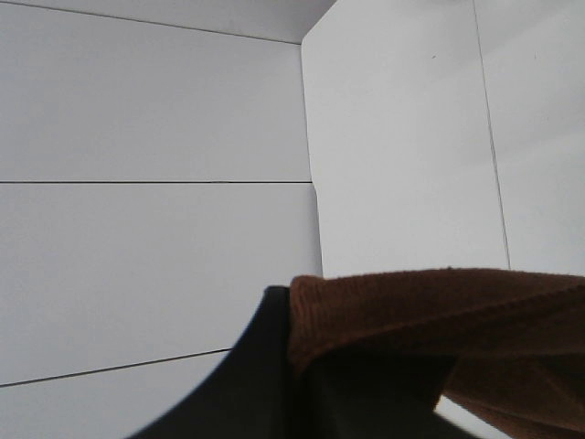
Estimate the distance between the camera and the spot at pixel (152, 383). Use a full sentence. In camera coordinates, the spot at pixel (152, 383) has a depth of 944 mm.
Estimate the distance between the camera and the spot at pixel (558, 113). Use a full sentence. In camera coordinates, the spot at pixel (558, 113) has a depth of 580 mm.
Estimate the distance between the camera and the spot at pixel (21, 416). Use a full sentence. In camera coordinates, the spot at pixel (21, 416) has a depth of 845 mm.
Estimate the distance between the camera and the spot at pixel (253, 173). Use a full sentence. In camera coordinates, the spot at pixel (253, 173) has a depth of 1125 mm.
